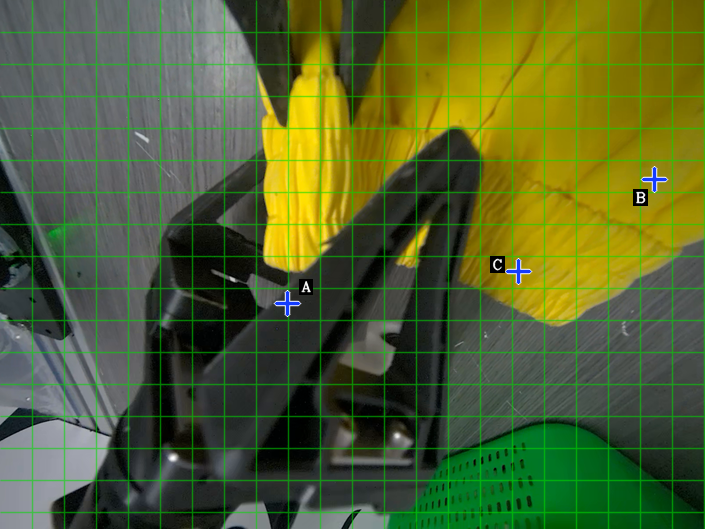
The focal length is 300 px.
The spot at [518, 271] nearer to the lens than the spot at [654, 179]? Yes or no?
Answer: No.
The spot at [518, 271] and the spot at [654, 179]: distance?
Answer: Approximately 5.1 cm.
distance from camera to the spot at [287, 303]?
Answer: Approximately 6.6 cm.
